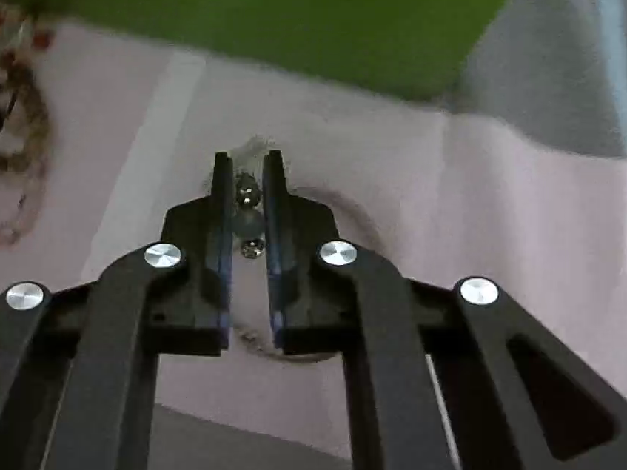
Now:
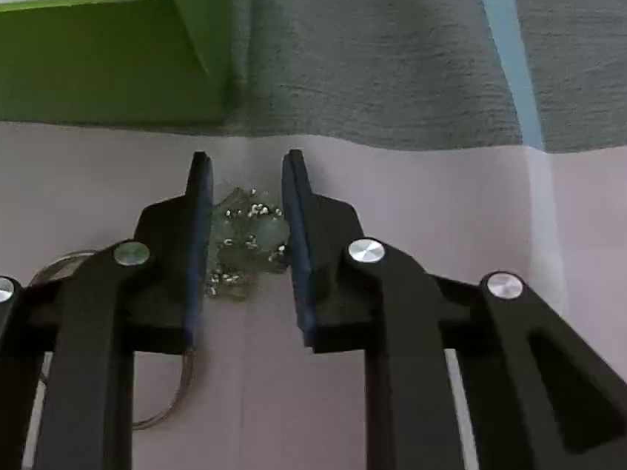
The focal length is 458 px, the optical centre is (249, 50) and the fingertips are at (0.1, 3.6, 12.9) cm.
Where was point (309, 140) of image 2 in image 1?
[492, 126]
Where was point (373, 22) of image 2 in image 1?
[535, 45]
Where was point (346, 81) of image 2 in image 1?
[518, 85]
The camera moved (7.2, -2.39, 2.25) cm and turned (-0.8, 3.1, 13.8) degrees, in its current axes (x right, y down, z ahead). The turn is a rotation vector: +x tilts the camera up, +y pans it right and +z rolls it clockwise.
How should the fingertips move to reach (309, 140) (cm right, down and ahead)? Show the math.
In image 1: (492, 126)
Lens distortion: too large to triangulate
Depth by eye ≈ 14.2 cm
Right of the camera = (x − centre x) × depth / focal length = (309 − 249) × 14.2 / 458 = 1.9 cm
Down from the camera = (y − centre y) × depth / focal length = (140 − 50) × 14.2 / 458 = 2.8 cm
From the fingertips = (right, down, depth) − fingertips = (1.9, 2.8, 14.2) − (0.1, 3.6, 12.9) = (1.8, -0.8, 1.3) cm
Between the fingers? maybe
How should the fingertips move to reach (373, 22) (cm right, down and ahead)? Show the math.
In image 1: (535, 45)
Lens distortion: too large to triangulate
Depth by eye ≈ 16.0 cm
Right of the camera ≈ 4.5 cm
Down from the camera ≈ -1.0 cm
From the fingertips = (right, down, depth) − fingertips = (4.5, -1.0, 16.0) − (0.1, 3.6, 12.9) = (4.4, -4.6, 3.1) cm
Between the fingers? no
